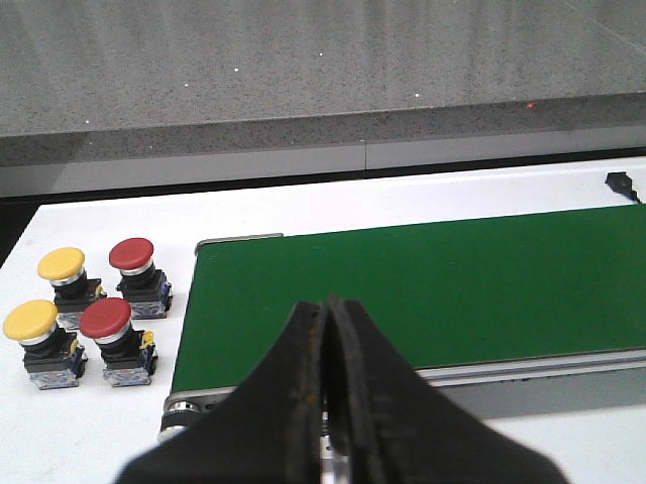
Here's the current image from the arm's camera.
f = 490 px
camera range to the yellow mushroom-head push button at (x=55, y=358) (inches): 15.4
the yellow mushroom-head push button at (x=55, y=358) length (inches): 3.2
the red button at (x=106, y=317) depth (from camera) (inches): 14.7
